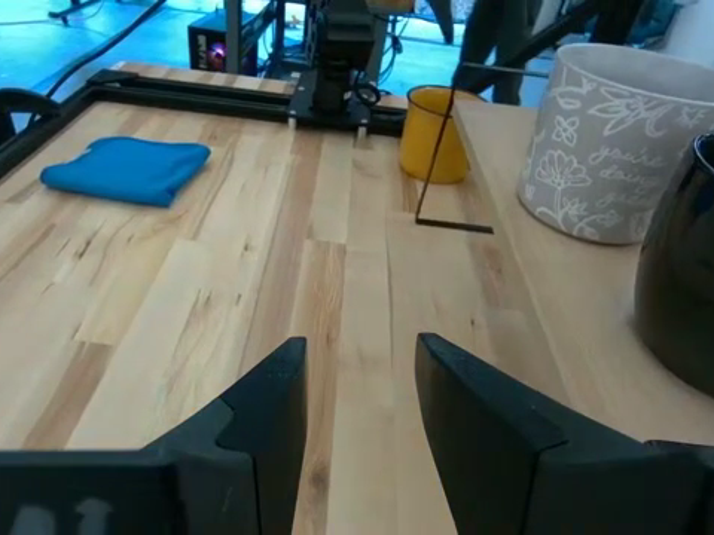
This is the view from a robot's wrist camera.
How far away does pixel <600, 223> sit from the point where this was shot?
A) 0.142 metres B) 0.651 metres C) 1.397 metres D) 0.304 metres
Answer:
D)
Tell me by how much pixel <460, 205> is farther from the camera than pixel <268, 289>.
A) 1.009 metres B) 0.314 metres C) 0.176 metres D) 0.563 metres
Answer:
C)
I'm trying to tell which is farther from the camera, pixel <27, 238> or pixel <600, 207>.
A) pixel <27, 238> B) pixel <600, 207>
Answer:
A)
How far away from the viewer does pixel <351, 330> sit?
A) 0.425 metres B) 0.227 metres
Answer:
A)
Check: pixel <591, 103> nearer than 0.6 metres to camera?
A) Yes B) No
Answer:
A)
